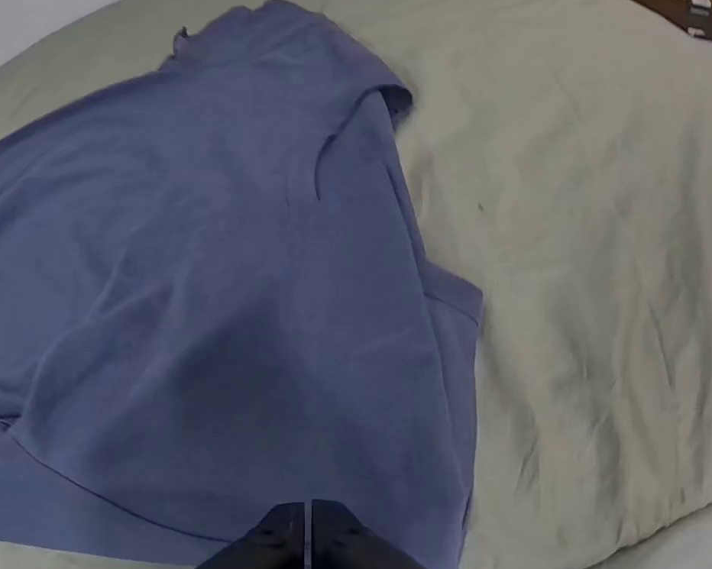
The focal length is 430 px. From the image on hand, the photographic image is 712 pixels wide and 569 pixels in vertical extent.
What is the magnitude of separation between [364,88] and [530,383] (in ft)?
0.753

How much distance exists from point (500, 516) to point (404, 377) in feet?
0.229

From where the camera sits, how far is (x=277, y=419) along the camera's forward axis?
0.593 feet

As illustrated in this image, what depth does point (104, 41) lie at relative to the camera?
23.36 inches

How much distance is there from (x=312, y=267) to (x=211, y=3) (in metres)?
0.603

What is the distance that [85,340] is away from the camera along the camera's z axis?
207 millimetres

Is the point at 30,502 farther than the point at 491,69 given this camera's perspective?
No

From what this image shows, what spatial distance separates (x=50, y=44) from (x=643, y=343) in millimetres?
1160

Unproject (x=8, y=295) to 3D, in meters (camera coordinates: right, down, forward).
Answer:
(-0.247, 0.002, 0.243)

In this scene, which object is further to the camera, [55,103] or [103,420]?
[55,103]

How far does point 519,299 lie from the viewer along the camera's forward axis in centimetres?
20.4

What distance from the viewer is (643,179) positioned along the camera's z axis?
0.807 ft

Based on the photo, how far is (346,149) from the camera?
0.266 meters

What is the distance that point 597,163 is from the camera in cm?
25.6

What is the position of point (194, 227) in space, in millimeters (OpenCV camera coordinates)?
(-96, -36, 248)

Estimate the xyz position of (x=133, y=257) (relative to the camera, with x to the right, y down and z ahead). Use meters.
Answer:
(-0.135, -0.019, 0.241)

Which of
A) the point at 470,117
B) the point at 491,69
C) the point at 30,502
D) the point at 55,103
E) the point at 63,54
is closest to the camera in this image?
the point at 30,502

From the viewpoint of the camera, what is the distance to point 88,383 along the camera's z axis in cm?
19.9

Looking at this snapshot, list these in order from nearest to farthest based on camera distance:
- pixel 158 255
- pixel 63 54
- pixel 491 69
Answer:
pixel 158 255 → pixel 491 69 → pixel 63 54

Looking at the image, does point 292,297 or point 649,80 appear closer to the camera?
point 292,297

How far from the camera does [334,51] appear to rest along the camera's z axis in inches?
13.56

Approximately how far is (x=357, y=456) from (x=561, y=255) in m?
0.147

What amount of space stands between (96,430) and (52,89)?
0.591m
